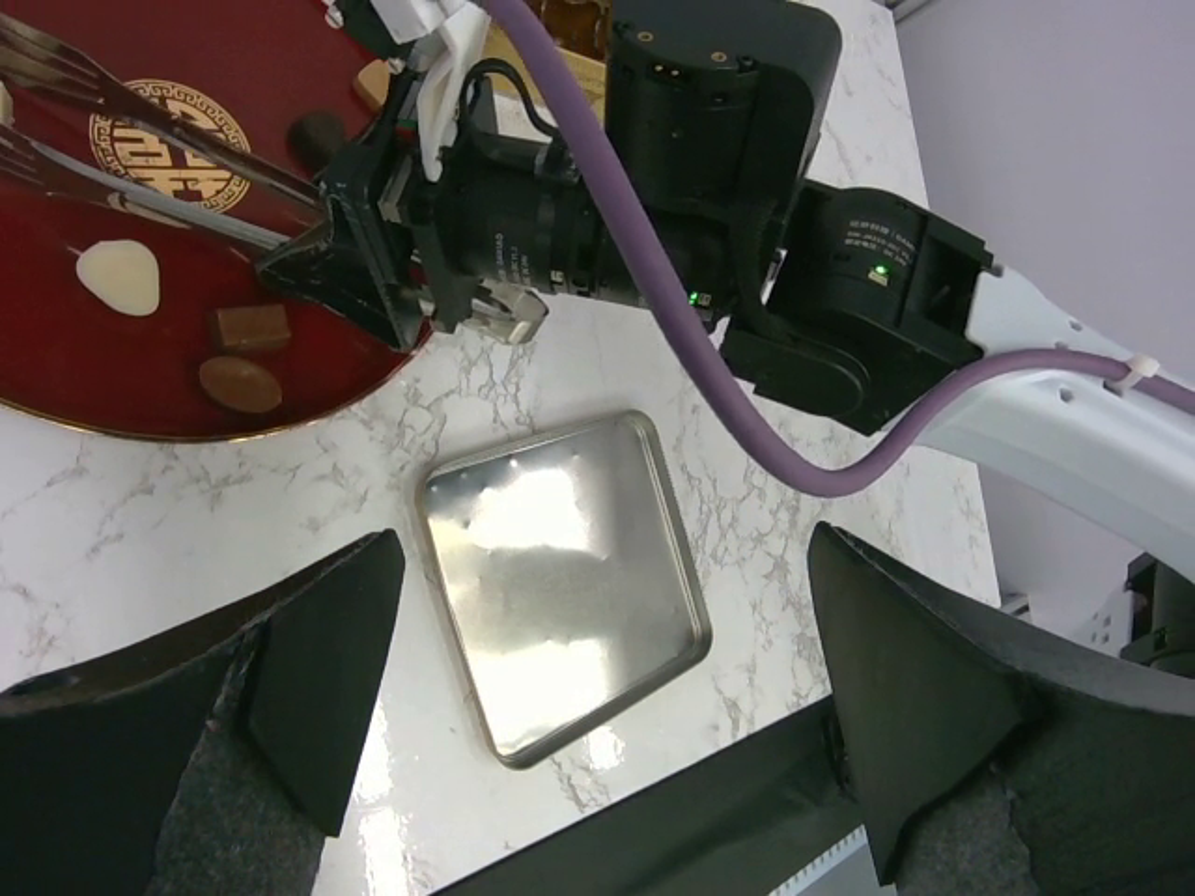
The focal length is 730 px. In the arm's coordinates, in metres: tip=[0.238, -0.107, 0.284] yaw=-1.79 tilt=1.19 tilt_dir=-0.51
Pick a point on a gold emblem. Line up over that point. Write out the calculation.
Gold emblem: at (135, 154)
Spot straight below the gripper: (284, 583)
Gap right in the picture ≈ -0.089 m
Gap up in the picture ≈ 0.201 m
Picture right, in the arm's axes = (cos(yaw), sin(yaw)) = (cos(-1.79), sin(-1.79)) = (-0.217, -0.976)
Picture up, in the arm's axes = (-sin(yaw), cos(yaw)) = (0.976, -0.217)
Move = gap right * picture right + gap up * picture up = -0.089 * (-0.217, -0.976) + 0.201 * (0.976, -0.217) = (0.215, 0.043) m
Target = tip + move = (0.238, -0.107) + (0.215, 0.043) = (0.453, -0.064) m
Length of the move = sqrt(0.215^2 + 0.043^2) = 0.219 m
Already lined up (within 0.02 m)? 0.219 >= 0.02, so no
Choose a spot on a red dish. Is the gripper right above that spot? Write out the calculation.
Red dish: at (84, 364)
Spot straight below the gripper: (284, 583)
Gap right in the picture ≈ -0.096 m
Gap up in the picture ≈ 0.093 m
Picture right, in the arm's axes = (cos(yaw), sin(yaw)) = (cos(-1.79), sin(-1.79)) = (-0.217, -0.976)
Picture up, in the arm's axes = (-sin(yaw), cos(yaw)) = (0.976, -0.217)
Move = gap right * picture right + gap up * picture up = -0.096 * (-0.217, -0.976) + 0.093 * (0.976, -0.217) = (0.112, 0.074) m
Target = tip + move = (0.238, -0.107) + (0.112, 0.074) = (0.350, -0.033) m
Length of the move = sqrt(0.112^2 + 0.074^2) = 0.134 m
Lined up (within 0.02 m)? 0.134 >= 0.02, so no
